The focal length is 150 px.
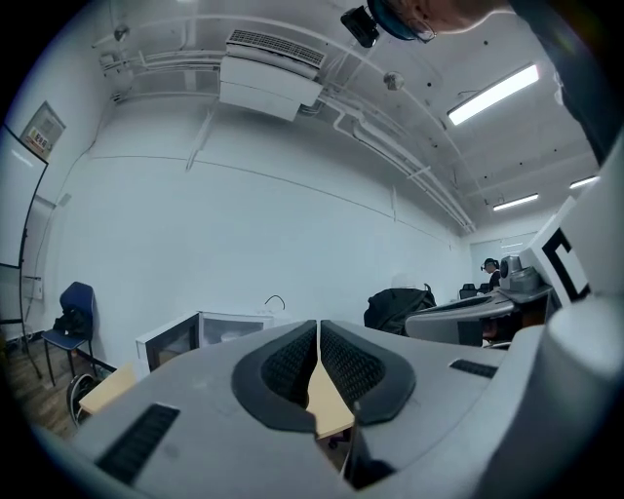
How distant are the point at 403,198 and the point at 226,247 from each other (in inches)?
100.16

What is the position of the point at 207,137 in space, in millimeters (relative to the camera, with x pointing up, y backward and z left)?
(1093, -1052, 1053)

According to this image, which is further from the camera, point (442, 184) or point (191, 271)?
point (442, 184)

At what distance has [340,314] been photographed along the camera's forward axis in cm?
139.7

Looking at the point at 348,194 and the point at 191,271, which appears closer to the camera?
the point at 191,271

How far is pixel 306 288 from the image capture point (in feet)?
4.199

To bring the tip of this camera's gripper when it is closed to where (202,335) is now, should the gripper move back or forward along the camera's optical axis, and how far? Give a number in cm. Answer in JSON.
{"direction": "forward", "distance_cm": 36.9}

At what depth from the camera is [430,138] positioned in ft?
5.946

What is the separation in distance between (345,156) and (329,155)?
0.269 metres

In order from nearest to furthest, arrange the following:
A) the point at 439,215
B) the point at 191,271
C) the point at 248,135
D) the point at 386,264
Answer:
1. the point at 191,271
2. the point at 248,135
3. the point at 386,264
4. the point at 439,215

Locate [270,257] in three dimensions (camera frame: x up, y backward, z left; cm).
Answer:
(-7.6, -118.2, 35.9)

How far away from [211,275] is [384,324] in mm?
1222

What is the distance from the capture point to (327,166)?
5.180 feet

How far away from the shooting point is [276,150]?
1345 mm

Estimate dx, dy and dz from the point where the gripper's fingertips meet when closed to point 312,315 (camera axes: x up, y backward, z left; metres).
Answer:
(-0.555, -1.161, 0.023)

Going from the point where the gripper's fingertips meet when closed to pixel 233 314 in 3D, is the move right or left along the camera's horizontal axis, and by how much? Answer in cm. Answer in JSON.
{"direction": "left", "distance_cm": 35.3}

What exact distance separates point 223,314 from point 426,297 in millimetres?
1111

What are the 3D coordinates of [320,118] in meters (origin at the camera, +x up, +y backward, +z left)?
(1.713, -1.559, -0.080)

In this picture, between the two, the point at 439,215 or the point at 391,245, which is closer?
the point at 391,245

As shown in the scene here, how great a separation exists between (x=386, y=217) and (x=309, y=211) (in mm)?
1144

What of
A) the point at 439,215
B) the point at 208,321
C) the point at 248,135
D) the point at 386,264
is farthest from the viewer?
the point at 439,215

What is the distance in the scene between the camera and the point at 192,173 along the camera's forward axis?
0.972 metres

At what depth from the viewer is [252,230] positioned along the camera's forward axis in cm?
114.6

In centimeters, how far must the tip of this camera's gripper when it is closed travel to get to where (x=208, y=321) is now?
66.5

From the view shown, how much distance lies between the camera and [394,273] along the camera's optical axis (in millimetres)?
1802

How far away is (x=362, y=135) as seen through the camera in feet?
4.305

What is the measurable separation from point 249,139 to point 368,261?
6.065ft
